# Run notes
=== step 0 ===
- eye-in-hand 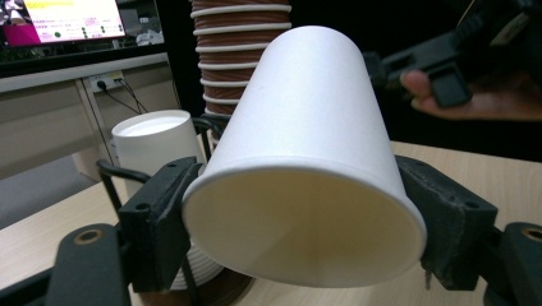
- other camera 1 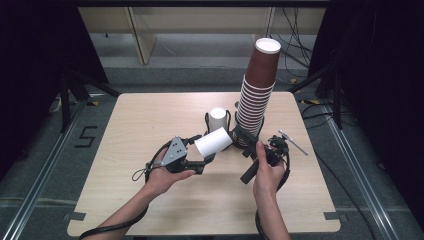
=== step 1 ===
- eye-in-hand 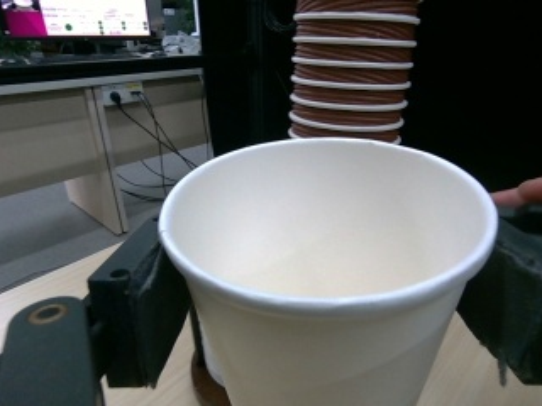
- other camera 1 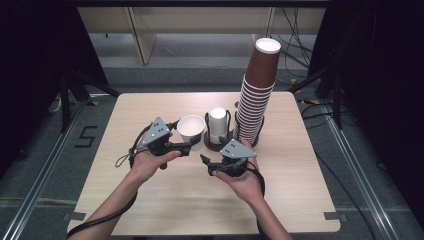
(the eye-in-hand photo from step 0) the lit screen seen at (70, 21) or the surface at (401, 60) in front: The surface at (401, 60)
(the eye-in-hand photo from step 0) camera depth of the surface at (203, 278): 223 mm
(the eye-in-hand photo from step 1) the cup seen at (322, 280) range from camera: 125 mm
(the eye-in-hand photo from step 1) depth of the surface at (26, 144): 1391 mm
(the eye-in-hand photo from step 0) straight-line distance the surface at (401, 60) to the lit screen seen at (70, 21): 1959 mm
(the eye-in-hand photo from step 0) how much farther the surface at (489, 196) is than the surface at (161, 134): 134 mm
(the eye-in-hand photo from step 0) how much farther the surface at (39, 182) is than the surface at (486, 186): 1530 mm
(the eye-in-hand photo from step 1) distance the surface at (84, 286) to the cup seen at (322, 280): 355 mm
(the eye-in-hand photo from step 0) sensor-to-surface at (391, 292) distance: 220 mm
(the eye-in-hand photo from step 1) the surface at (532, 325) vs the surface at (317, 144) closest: The surface at (532, 325)
